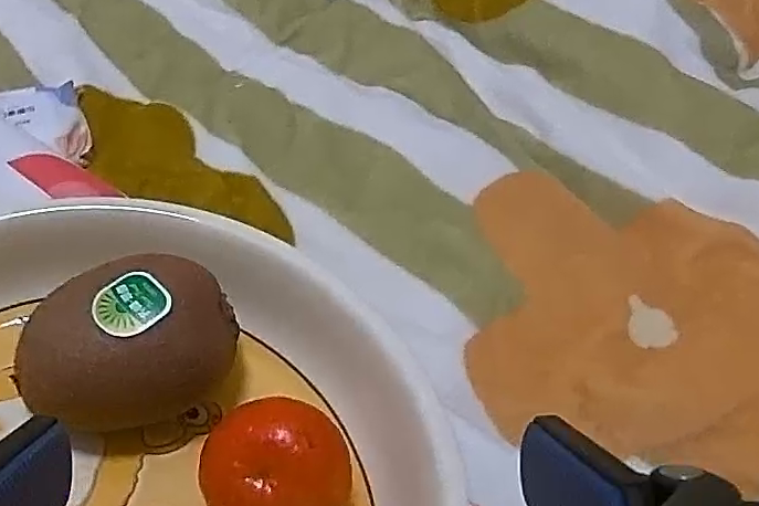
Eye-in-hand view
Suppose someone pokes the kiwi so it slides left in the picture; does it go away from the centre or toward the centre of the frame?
away from the centre
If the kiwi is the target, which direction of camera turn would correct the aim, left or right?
left
